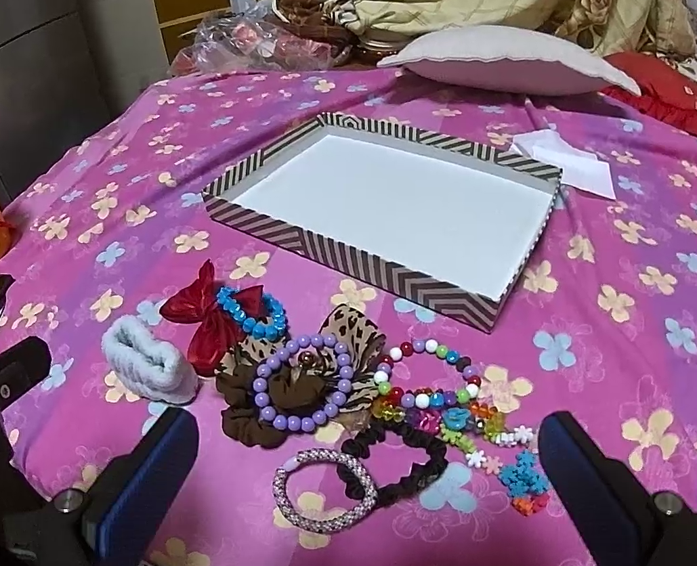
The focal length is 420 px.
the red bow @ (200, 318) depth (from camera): 335 millimetres
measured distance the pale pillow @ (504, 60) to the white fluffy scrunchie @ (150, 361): 650 millimetres
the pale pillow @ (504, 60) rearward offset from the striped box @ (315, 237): 210 millimetres
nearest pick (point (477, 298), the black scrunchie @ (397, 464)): The black scrunchie @ (397, 464)
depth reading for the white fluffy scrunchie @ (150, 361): 267 millimetres
